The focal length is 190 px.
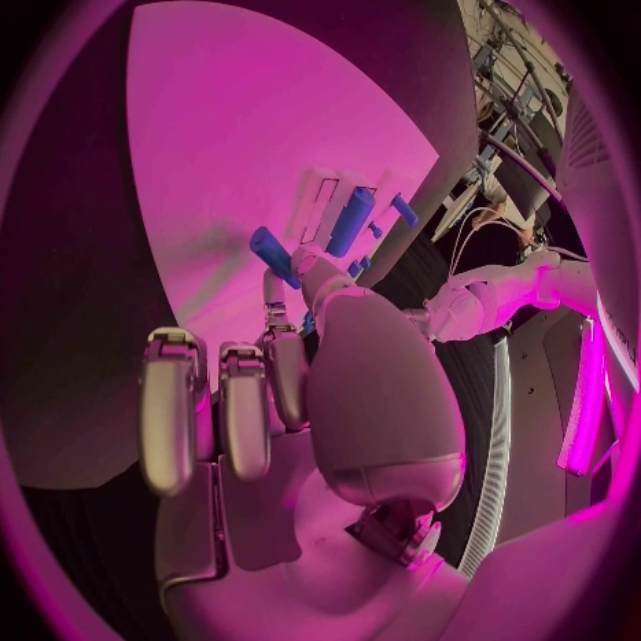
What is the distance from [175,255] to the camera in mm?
91

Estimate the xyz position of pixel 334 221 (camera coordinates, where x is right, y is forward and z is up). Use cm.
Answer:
(1.3, 16.8, 7.6)

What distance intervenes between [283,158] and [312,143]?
0.075 ft

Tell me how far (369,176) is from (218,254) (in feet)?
0.525

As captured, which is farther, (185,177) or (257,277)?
(257,277)

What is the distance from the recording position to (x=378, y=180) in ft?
0.612

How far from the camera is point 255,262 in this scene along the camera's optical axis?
0.156 meters

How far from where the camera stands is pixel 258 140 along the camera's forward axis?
0.265 ft

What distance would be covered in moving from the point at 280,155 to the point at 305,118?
0.024 m

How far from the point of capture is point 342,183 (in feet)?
0.444

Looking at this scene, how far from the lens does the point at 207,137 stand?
0.062 m

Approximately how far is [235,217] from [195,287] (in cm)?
5.4

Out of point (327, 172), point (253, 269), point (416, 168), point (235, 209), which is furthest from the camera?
point (416, 168)

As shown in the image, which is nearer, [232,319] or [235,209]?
[235,209]

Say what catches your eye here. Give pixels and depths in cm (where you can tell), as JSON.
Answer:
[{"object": "small blue peg", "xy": [273, 251]}, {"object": "long blue block", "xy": [352, 221], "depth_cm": 16.2}]

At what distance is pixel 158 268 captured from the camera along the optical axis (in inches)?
3.38

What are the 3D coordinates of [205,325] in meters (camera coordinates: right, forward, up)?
(-0.112, 0.160, -0.004)

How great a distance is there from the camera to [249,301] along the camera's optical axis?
7.48 inches
